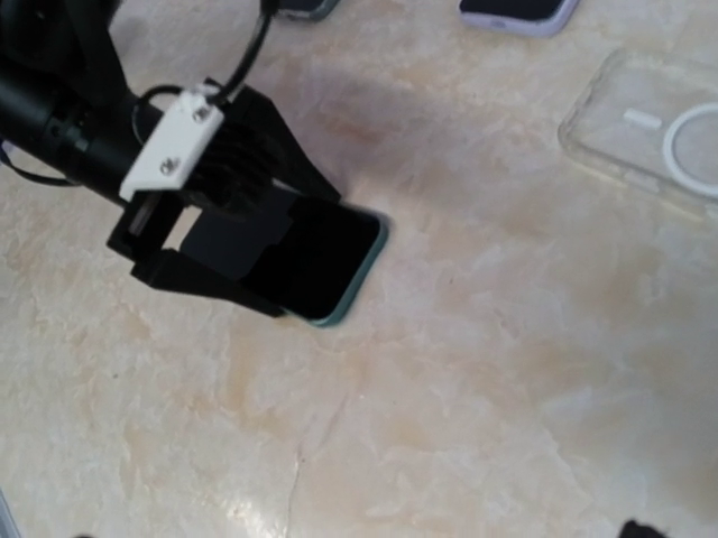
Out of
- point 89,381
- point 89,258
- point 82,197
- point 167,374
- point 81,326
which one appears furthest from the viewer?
point 82,197

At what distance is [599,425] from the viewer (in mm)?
222

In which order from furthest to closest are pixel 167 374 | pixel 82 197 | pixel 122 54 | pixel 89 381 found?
pixel 122 54 → pixel 82 197 → pixel 89 381 → pixel 167 374

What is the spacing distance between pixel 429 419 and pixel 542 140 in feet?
0.515

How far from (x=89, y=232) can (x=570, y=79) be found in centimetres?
40.0

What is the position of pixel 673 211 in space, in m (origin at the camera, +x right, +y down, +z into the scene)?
(0.148, -0.027, 0.243)

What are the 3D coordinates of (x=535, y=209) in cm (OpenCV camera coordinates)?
(9.1, -3.0, 27.9)

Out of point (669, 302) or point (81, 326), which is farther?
point (81, 326)

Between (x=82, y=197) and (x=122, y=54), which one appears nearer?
(x=82, y=197)

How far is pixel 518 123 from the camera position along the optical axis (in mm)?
305

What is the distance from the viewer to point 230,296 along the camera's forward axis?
11.68 inches

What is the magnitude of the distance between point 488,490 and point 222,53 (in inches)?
16.79

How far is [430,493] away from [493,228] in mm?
133

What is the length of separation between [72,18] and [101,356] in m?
0.254

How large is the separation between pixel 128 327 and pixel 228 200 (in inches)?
8.46

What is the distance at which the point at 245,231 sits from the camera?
0.363 m

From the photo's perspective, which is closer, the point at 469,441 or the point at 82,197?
the point at 469,441

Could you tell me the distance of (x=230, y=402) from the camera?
32.1 centimetres

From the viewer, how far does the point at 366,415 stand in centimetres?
27.7

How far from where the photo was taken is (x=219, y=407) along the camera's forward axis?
1.059 ft

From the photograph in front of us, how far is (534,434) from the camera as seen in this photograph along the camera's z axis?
0.234m

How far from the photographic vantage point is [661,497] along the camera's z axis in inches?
7.83

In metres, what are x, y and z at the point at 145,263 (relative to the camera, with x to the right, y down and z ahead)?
(-0.099, -0.003, 0.262)
